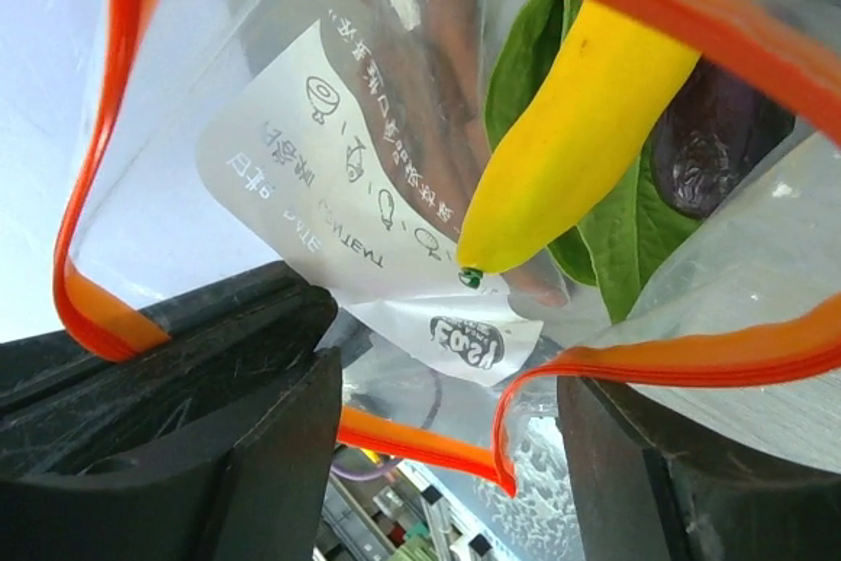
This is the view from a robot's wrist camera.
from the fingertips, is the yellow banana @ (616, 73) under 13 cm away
Yes
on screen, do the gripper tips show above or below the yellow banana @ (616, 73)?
Below
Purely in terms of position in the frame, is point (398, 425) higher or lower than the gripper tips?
Lower
